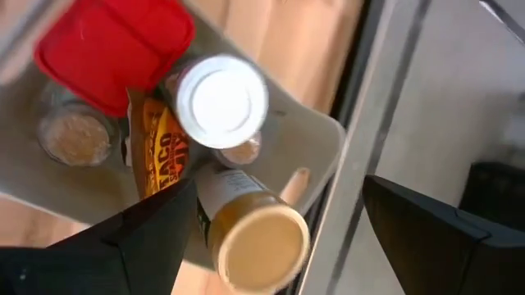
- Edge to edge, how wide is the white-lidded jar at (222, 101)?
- Roughly 4.6 cm.
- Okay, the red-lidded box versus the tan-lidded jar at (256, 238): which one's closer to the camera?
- The red-lidded box.
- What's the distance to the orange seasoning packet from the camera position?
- Roughly 14.2 cm.
